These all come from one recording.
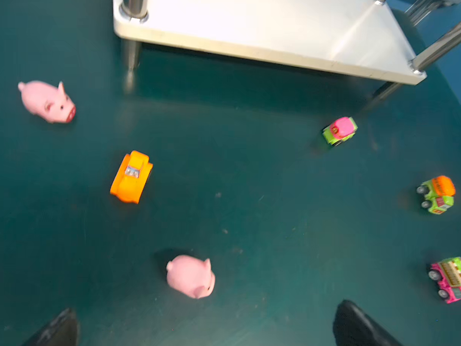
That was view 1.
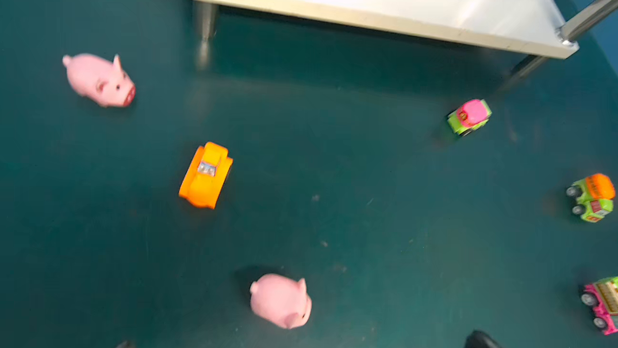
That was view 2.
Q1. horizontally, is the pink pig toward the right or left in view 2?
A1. left

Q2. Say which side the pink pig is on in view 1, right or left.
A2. left

